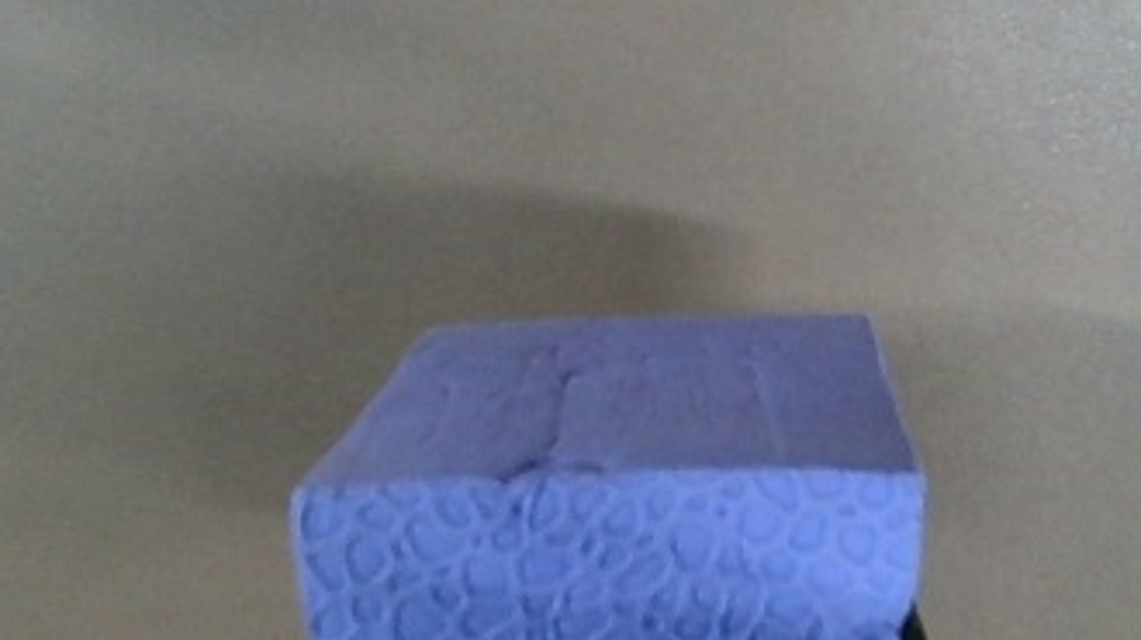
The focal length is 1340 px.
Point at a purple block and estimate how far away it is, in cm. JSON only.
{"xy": [586, 531], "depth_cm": 12.2}
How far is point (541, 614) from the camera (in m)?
0.123
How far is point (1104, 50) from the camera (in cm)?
22.2
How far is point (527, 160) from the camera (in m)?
0.231
